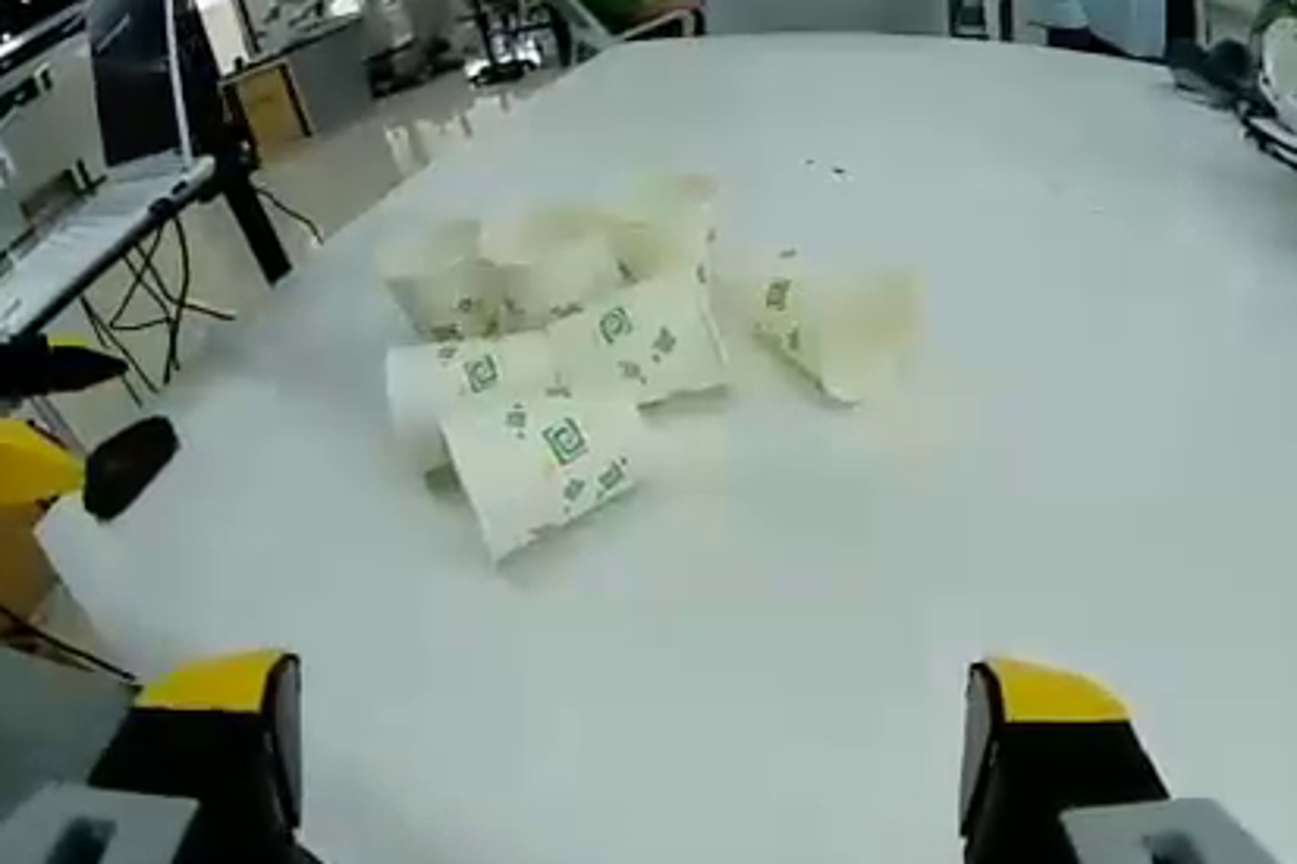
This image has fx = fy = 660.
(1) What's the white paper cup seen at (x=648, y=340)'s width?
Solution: 2.2 inches
